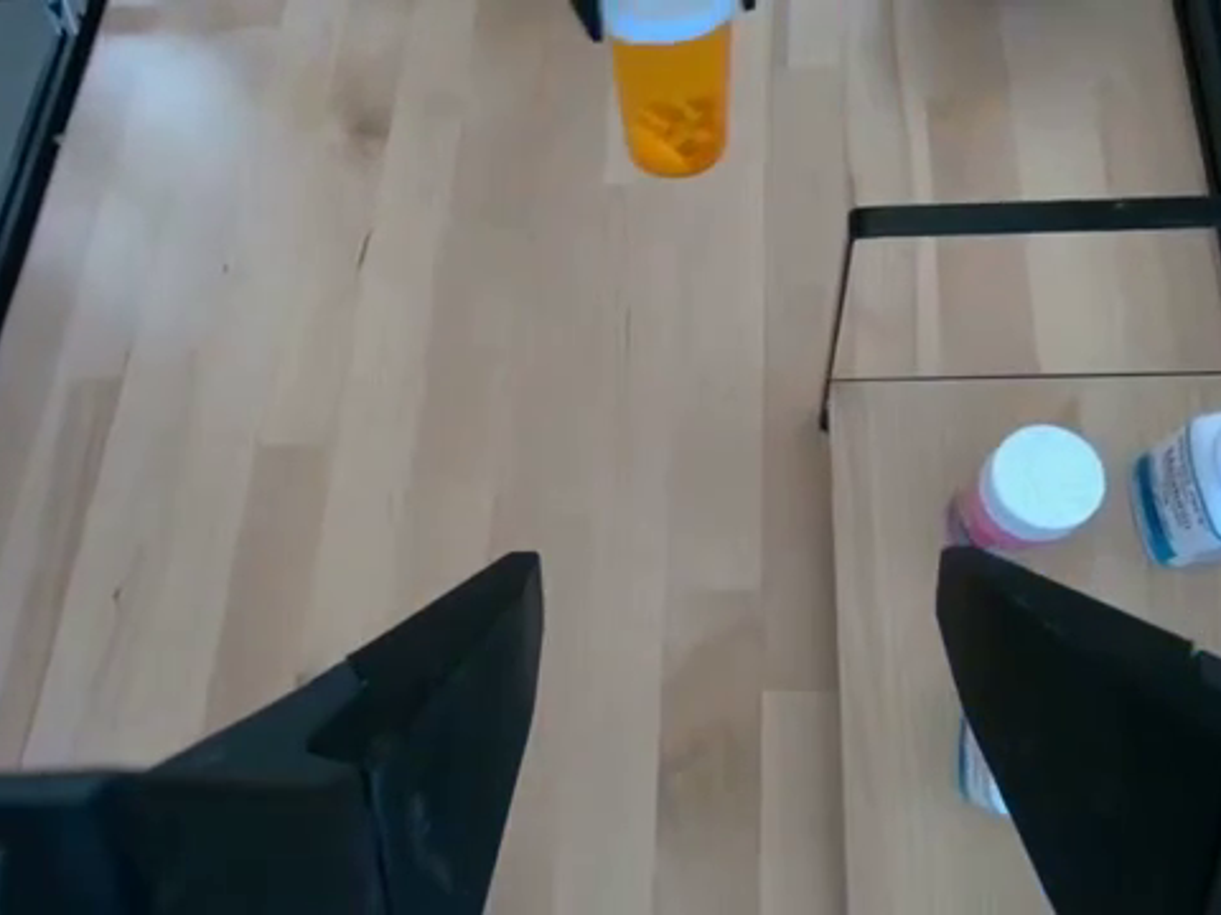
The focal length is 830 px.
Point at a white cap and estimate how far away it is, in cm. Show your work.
Pixel: (1044, 468)
Endpoints: (1002, 524), (1084, 442)
Size in pixels = √((1084 − 1002)² + (524 − 442)²) = 116 px
True size ≈ 4.0 cm
Distance from the camera = focal length × true size / size in pixels = 830 × 4.0 / 116 = 28.6 cm
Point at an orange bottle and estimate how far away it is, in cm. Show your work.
Pixel: (682, 97)
Endpoints: (619, 88), (728, 88)
Size in pixels = 728 − 619 = 109 px
True size ≈ 3.7 cm
Distance from the camera = focal length × true size / size in pixels = 830 × 3.7 / 109 = 28.2 cm
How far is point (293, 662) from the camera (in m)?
0.421
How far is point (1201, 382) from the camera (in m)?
0.367
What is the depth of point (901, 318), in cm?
44.3
